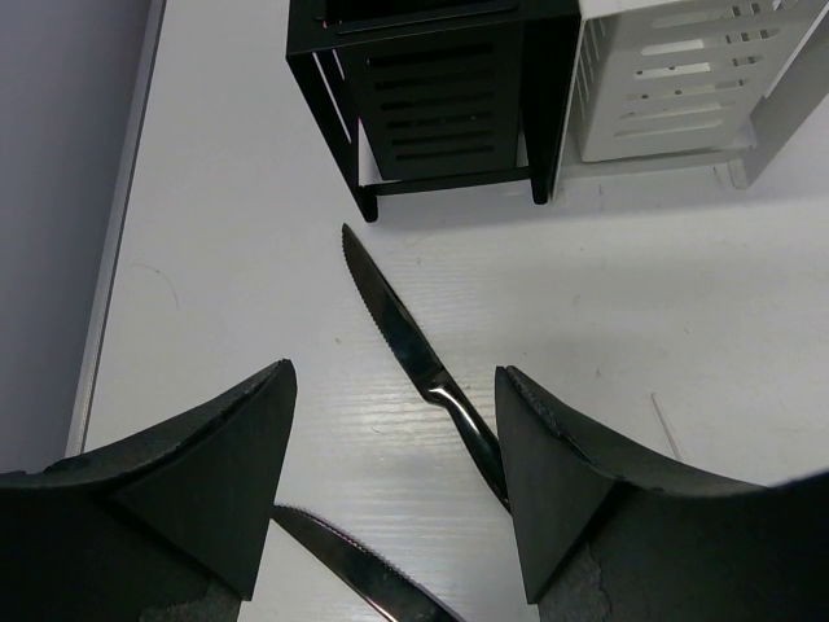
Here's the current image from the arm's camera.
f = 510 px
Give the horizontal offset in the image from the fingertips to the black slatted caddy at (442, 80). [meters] Right: 0.017 m
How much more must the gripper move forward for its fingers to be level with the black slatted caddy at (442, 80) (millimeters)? Approx. 130 mm
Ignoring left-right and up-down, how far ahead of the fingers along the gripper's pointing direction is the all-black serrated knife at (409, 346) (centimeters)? Approx. 8.2 cm
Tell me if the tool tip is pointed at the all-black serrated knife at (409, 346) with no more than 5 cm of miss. Nope
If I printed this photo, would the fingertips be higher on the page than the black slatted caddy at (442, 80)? Nope
